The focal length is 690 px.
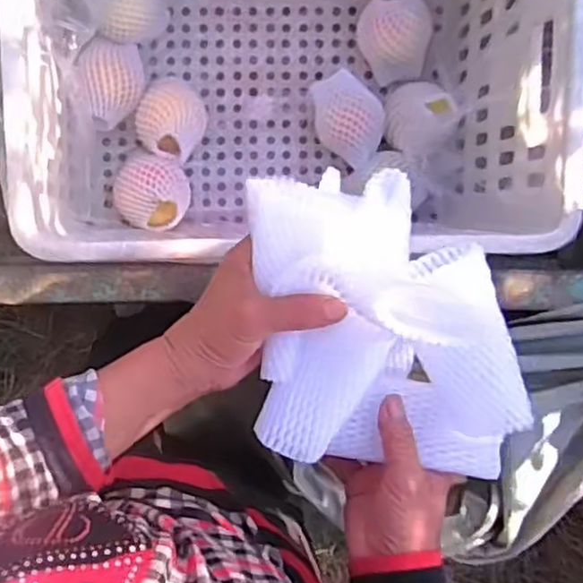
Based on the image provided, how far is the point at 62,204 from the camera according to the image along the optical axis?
760 mm

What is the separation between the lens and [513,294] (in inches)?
27.33

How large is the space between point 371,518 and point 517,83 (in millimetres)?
507

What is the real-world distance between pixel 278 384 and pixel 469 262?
0.463 ft

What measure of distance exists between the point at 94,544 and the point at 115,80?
68.0 centimetres

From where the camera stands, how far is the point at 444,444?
488 mm

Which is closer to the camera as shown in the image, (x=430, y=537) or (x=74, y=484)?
(x=74, y=484)

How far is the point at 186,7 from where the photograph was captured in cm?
88.9

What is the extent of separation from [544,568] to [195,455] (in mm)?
852

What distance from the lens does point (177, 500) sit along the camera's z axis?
50.4 centimetres

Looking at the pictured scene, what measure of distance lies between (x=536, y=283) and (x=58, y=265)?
458mm

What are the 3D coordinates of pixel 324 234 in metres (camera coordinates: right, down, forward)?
(0.018, -0.033, 0.407)

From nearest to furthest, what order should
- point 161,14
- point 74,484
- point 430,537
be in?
point 74,484 → point 430,537 → point 161,14

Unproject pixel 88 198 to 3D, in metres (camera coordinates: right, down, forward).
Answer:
(-0.259, -0.118, 0.851)

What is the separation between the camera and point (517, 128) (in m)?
0.77

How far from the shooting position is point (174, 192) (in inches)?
32.93

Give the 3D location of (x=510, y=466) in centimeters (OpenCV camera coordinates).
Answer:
(22.0, 17.9, 72.9)

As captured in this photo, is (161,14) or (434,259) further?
(161,14)

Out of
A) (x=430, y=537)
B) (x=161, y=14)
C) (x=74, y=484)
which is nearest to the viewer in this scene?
(x=74, y=484)

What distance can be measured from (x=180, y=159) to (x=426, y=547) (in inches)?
21.84

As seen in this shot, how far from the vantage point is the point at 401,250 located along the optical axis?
16.99 inches

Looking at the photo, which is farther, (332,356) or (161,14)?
(161,14)

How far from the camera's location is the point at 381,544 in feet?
1.57
